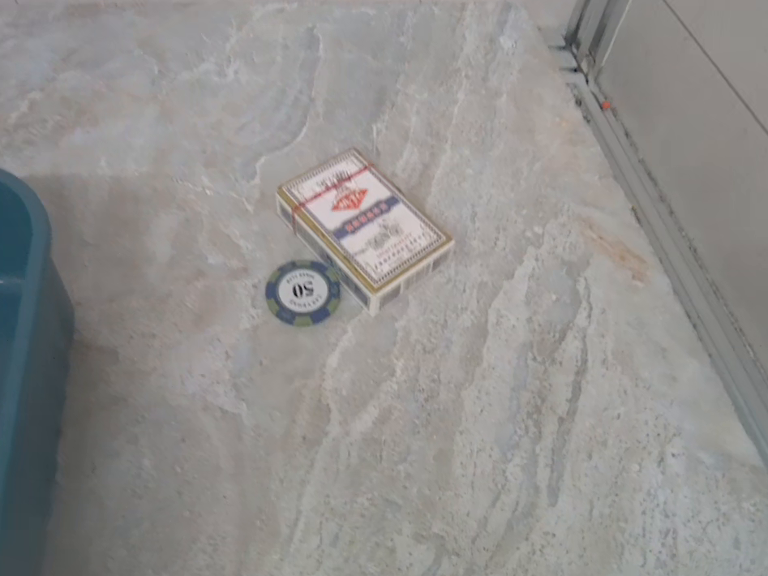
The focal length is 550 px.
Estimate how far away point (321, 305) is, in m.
0.293
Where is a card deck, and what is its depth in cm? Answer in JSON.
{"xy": [365, 225], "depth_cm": 30.4}
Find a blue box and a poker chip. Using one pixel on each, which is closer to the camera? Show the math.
Blue box: pixel (37, 241), depth ≈ 22.1 cm
Poker chip: pixel (302, 290), depth ≈ 29.6 cm
Comparison: 22.1 < 29.6
Closer to the camera: blue box
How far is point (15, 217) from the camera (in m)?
0.247
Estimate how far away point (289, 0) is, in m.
0.446
